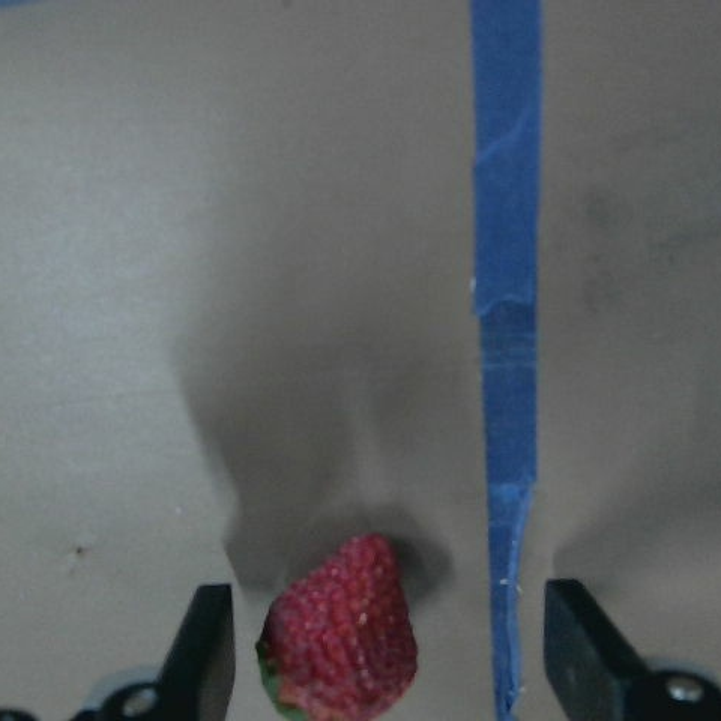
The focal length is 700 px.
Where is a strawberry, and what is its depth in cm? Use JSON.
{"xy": [337, 645], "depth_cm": 13.0}
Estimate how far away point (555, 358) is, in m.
0.126
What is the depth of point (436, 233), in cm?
11.6
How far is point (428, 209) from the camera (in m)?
0.114
